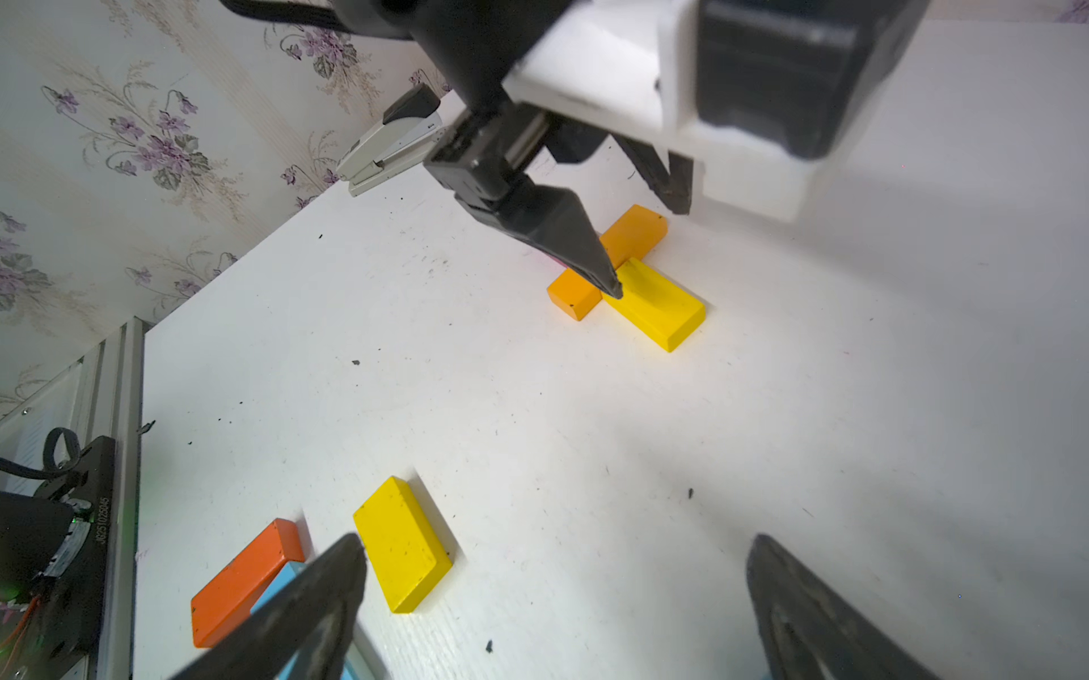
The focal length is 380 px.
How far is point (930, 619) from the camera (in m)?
0.137
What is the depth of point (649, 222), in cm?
26.7
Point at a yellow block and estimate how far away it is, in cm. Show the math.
Position in the image: (410, 562)
Edges: (371, 496), (426, 595)
Size in pixels = √((426 - 371)² + (595 - 496)²) = 113 px
True size ≈ 6.0 cm
Depth = focal length · true size / size in pixels = 380 · 6.0 / 113 = 20.2 cm
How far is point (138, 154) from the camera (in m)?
0.438
